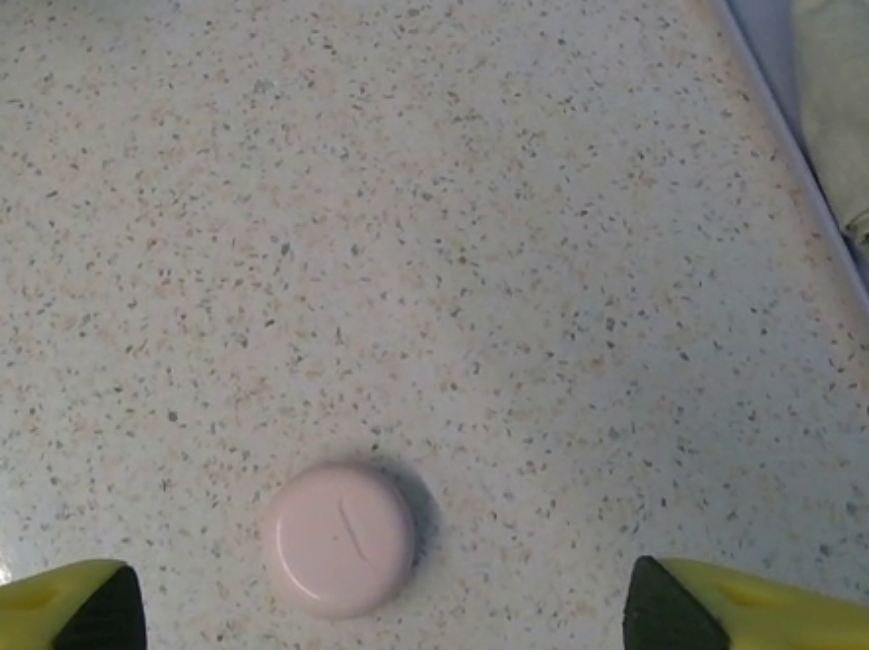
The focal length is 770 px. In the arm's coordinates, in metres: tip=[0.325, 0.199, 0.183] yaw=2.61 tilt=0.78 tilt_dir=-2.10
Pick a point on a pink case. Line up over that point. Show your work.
Pink case: at (341, 536)
Spot straight below the gripper: (386, 578)
Error right in the picture: about -0.014 m
Error up in the picture: about 0.014 m
Picture right, in the arm's axes = (cos(yaw), sin(yaw)) = (cos(2.61), sin(2.61)) = (-0.862, 0.507)
Picture up, in the arm's axes = (-sin(yaw), cos(yaw)) = (-0.507, -0.862)
Move = error right * picture right + error up * picture up = -0.014 * (-0.862, 0.507) + 0.014 * (-0.507, -0.862) = (0.005, -0.019) m
Goal = tip + move = (0.325, 0.199) + (0.005, -0.019) = (0.330, 0.180) m
Distance to move = sqrt(0.005^2 + (-0.019)^2) = 0.01965 m
Lined up before the move (within 0.02 m)? 0.01965 < 0.02, so yes
